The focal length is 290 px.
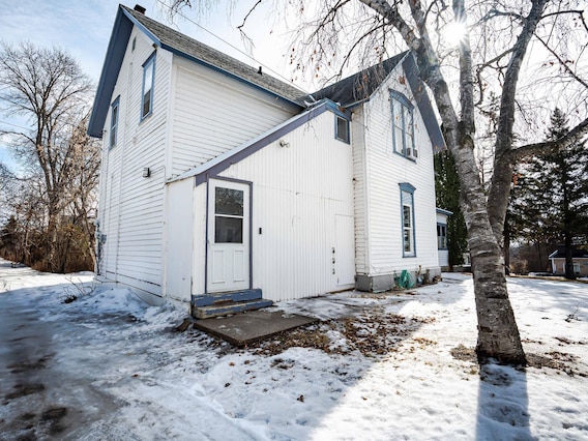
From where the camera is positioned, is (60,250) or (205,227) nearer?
(205,227)

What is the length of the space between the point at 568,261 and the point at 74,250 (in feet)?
115

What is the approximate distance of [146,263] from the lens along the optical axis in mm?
7137

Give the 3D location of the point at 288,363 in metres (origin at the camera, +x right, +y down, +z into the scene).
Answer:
(-0.07, 1.74, 3.48)

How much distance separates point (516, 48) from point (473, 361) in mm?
4346

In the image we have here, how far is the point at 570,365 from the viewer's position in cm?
334

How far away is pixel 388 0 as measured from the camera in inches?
177

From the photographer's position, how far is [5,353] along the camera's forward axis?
3.93 metres

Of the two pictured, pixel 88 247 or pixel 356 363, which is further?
pixel 88 247

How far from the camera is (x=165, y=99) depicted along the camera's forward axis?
6.98 meters

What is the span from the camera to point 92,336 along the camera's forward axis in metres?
4.69

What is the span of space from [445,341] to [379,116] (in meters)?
8.54

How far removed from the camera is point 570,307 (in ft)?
21.3

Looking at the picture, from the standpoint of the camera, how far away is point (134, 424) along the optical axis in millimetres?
2307

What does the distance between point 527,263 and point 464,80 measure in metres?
48.6

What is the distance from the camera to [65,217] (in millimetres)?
18527

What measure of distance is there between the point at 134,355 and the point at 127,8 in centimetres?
1005

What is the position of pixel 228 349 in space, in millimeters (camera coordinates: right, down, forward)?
(-924, 1801, 3998)

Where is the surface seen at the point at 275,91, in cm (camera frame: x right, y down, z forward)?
(-60, -417, 929)

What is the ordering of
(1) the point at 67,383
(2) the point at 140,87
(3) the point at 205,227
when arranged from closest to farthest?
1. (1) the point at 67,383
2. (3) the point at 205,227
3. (2) the point at 140,87

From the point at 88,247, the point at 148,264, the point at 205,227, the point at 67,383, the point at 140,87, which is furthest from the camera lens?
the point at 88,247

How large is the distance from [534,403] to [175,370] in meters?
3.60
